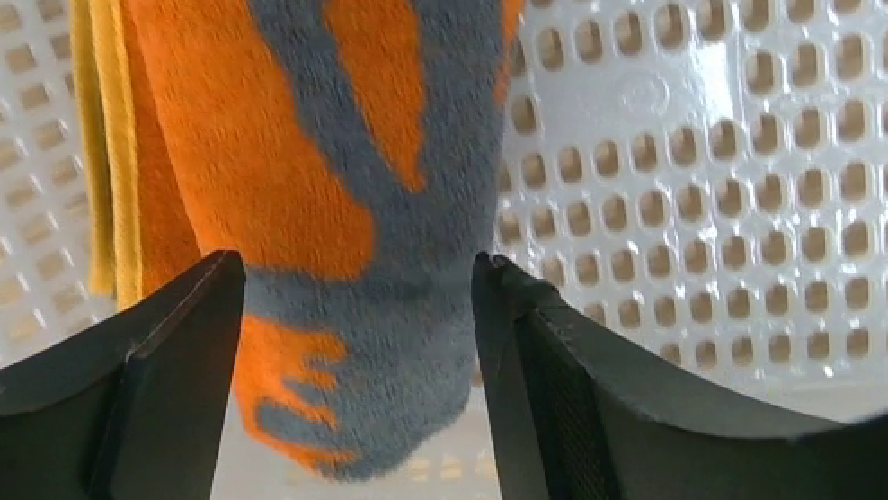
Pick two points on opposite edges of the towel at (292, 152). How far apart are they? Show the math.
Real span ≈ 9.8 cm
Opposite edges: (82, 124), (492, 179)
Span in the image = √((492 - 82)² + (179 - 124)²) = 414 px
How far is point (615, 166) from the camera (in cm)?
19.0
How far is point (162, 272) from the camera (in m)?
0.175
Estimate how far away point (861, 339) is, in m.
0.192
